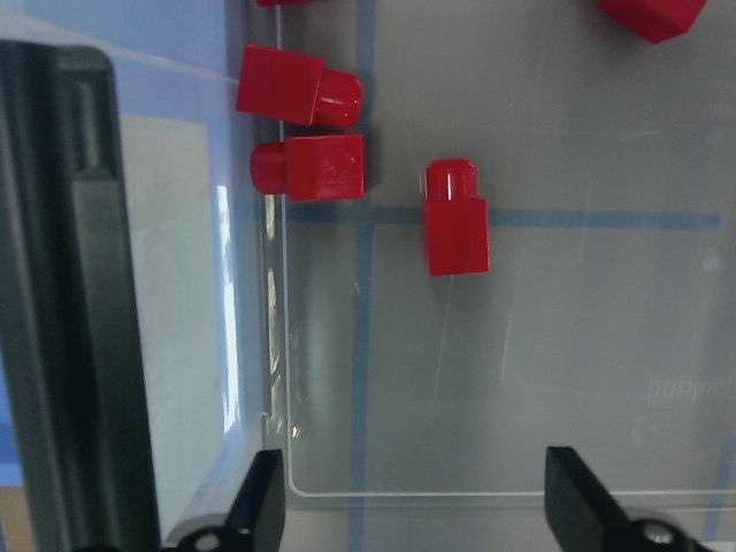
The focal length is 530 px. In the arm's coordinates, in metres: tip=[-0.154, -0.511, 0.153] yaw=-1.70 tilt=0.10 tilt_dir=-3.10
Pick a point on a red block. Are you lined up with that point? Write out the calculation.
Red block: at (455, 215)
Where the gripper would land: (389, 319)
Error right in the image: about 0.032 m
Error up in the image: about 0.064 m
Image right, in the arm's axes = (cos(yaw), sin(yaw)) = (cos(-1.70), sin(-1.70)) = (-0.129, -0.992)
Image up, in the arm's axes = (-sin(yaw), cos(yaw)) = (0.992, -0.129)
Move = error right * image right + error up * image up = 0.032 * (-0.129, -0.992) + 0.064 * (0.992, -0.129) = (0.059, -0.040) m
Goal = tip + move = (-0.154, -0.511) + (0.059, -0.040) = (-0.095, -0.551) m
Length of the move = sqrt(0.059^2 + (-0.040)^2) = 0.071 m
Lined up (within 0.02 m)? 0.071 >= 0.02, so no
